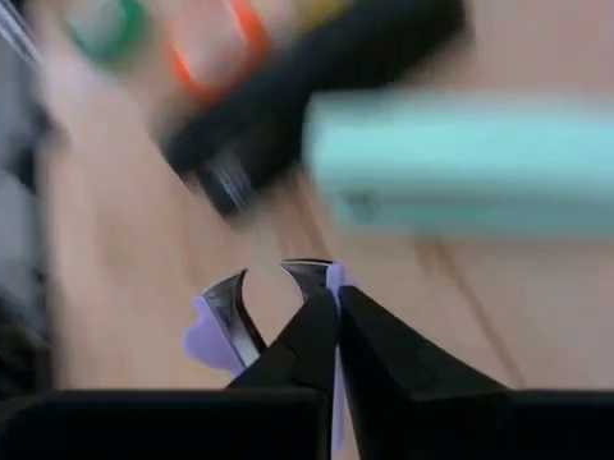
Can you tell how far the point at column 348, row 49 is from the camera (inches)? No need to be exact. That's 7 inches.
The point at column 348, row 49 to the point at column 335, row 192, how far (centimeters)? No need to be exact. About 7 centimeters, straight-line.
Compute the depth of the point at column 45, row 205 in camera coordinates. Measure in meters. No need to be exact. Close to 0.31 meters.
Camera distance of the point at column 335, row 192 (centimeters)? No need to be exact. Close to 15 centimeters.
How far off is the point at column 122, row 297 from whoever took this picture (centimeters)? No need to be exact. Around 25 centimeters.
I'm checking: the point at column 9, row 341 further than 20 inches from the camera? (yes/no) no
